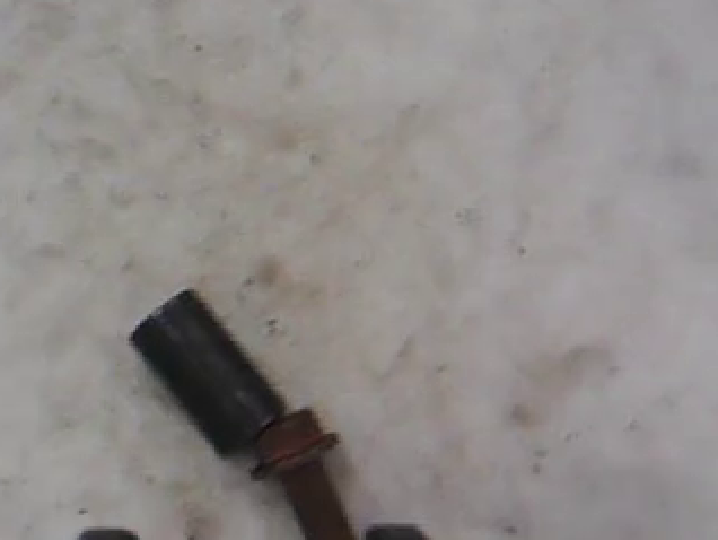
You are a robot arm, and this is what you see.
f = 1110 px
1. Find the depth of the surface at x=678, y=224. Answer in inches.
10.1 inches
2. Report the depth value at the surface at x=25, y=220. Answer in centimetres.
24.7 centimetres
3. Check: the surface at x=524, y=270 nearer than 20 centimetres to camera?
no
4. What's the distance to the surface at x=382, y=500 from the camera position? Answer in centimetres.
24.4 centimetres
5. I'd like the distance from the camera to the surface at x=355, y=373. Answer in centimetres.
24.7 centimetres
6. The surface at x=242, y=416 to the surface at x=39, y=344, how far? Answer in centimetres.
5.2 centimetres
